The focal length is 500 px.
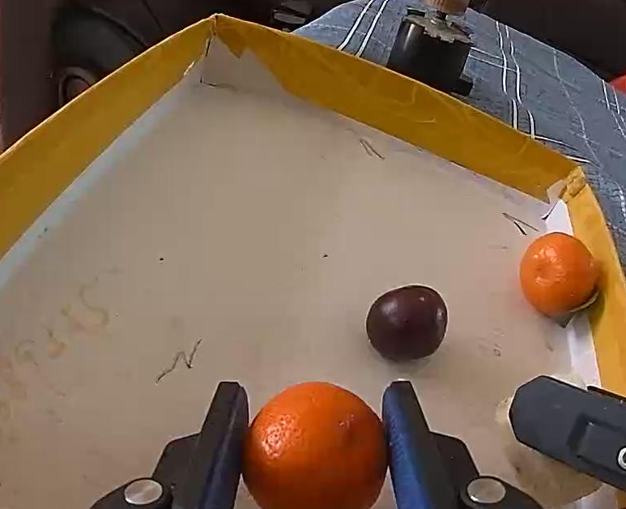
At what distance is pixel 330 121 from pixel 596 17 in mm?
1379

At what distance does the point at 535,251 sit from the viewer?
0.207 meters

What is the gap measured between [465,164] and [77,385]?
0.760 feet

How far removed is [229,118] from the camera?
24.9 centimetres

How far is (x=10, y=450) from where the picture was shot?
112 millimetres

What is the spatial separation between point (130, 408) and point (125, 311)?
0.035 meters

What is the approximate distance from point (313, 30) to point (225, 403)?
0.378 m

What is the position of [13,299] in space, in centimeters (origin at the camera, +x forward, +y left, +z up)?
(14.4, 10.0, -1.4)

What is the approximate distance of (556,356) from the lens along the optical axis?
19.7 cm

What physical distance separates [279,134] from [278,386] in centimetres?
14.4

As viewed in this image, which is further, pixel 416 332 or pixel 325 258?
pixel 325 258

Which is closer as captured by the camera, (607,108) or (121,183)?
(121,183)

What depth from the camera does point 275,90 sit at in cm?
27.1

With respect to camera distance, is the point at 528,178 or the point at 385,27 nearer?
the point at 528,178

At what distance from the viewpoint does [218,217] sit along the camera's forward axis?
19.9 centimetres

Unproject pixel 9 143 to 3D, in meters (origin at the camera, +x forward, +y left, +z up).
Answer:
(1.119, 0.801, 0.296)

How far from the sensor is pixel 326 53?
257 mm

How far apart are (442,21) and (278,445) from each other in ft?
1.163

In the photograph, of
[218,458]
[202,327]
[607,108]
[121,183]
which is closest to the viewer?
[218,458]

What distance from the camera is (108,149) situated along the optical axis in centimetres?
19.8

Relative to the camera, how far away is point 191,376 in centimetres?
14.8

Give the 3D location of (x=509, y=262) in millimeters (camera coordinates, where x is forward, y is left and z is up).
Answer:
(234, -97, -3)

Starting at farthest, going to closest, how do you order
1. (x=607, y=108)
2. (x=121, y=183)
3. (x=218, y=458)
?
1. (x=607, y=108)
2. (x=121, y=183)
3. (x=218, y=458)
